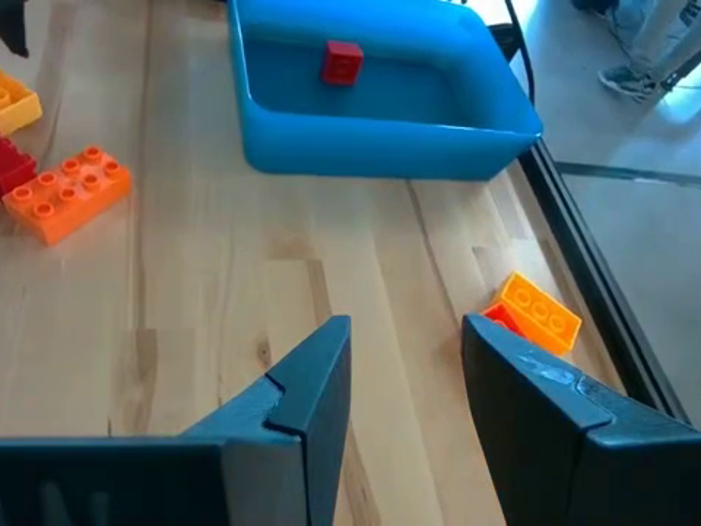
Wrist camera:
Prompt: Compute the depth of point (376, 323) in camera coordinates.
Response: Seen from the camera, point (376, 323) lies at a depth of 0.331 m.

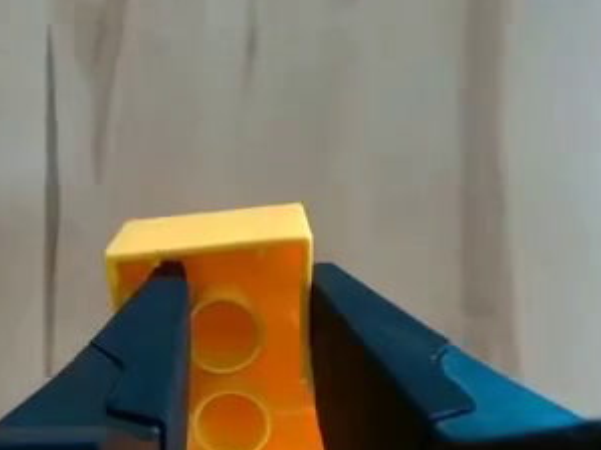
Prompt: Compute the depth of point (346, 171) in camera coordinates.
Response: Seen from the camera, point (346, 171) lies at a depth of 0.194 m.

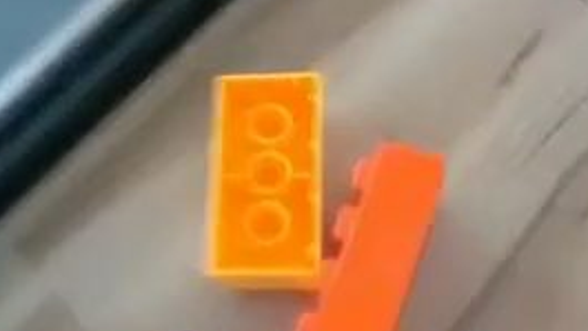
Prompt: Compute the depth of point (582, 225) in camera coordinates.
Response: Seen from the camera, point (582, 225) lies at a depth of 0.222 m.

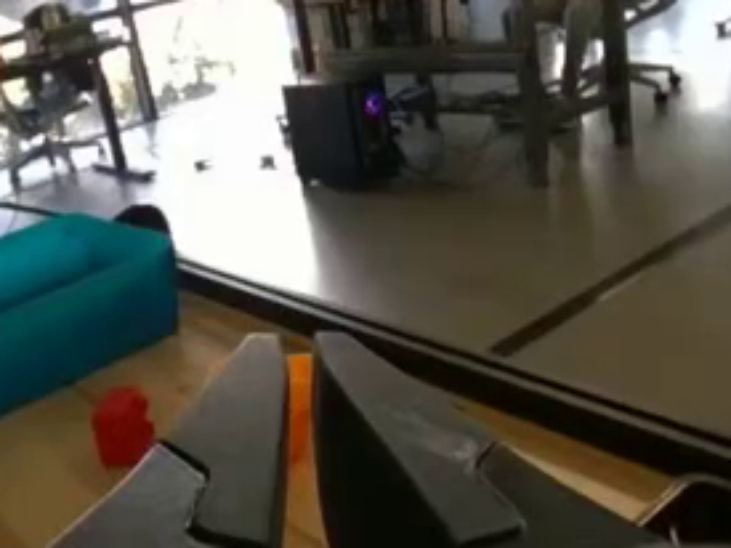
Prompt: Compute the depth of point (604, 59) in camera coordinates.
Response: Seen from the camera, point (604, 59) lies at a depth of 3.611 m.

